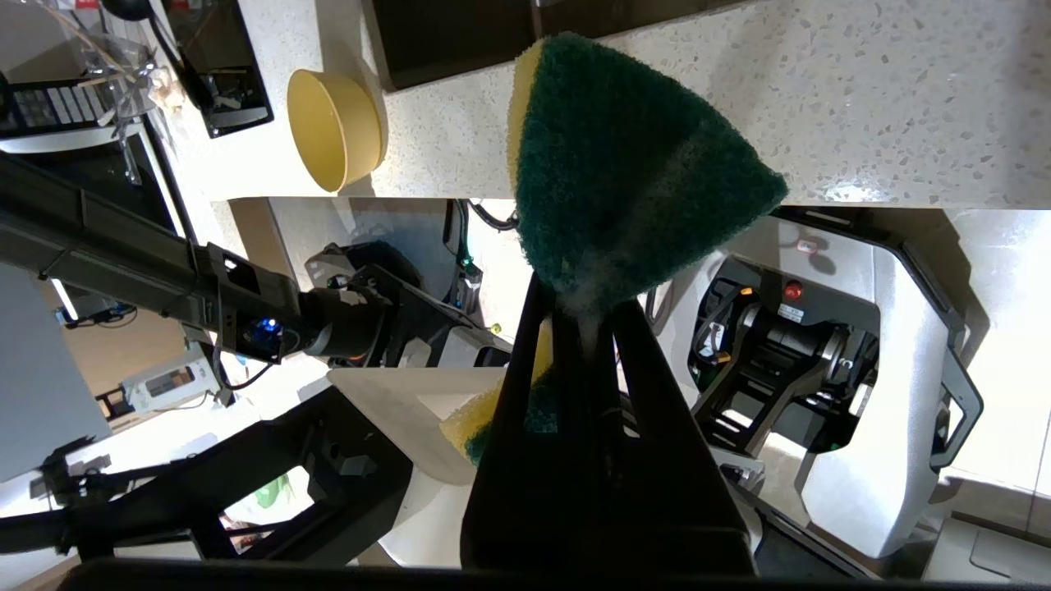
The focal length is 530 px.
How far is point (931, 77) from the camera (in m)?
0.21
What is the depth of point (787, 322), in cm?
96.6
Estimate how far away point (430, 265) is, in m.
2.17
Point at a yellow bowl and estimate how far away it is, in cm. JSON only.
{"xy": [318, 128], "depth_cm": 55.9}
